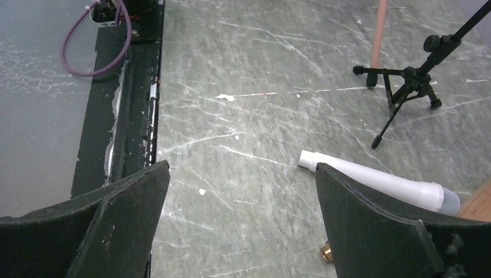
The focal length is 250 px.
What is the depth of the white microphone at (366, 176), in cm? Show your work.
Physical size ≈ 23.2 cm
Edge pixels: (300, 157), (460, 205)
Size in the image = √((460 − 300)² + (205 − 157)²) = 167 px
Distance from the camera = focal length × physical size ÷ size in the image = 250 × 23.2 ÷ 167 = 34.7 cm
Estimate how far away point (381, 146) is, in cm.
43.3
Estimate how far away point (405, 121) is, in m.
0.457
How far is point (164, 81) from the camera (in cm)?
47.1
